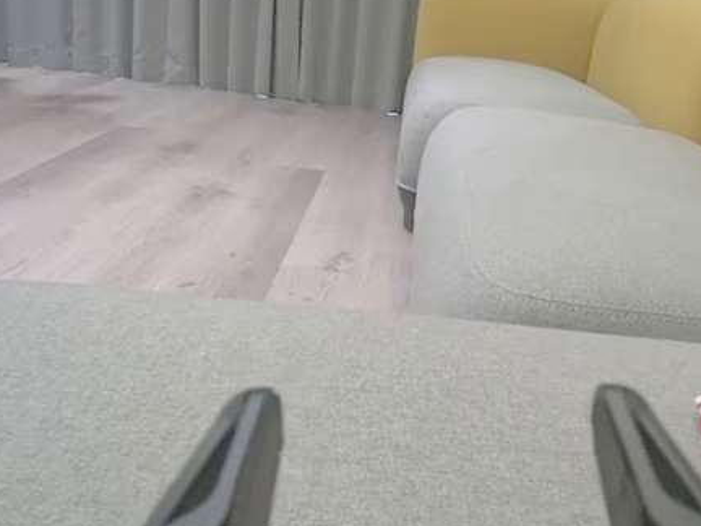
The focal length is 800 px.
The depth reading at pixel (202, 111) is 3.25 metres.
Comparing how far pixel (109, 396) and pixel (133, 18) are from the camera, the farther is pixel (133, 18).
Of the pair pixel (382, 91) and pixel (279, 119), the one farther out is pixel (382, 91).
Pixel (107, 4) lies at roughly 3.75 metres from the camera.
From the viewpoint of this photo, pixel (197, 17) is 3.74 metres away.
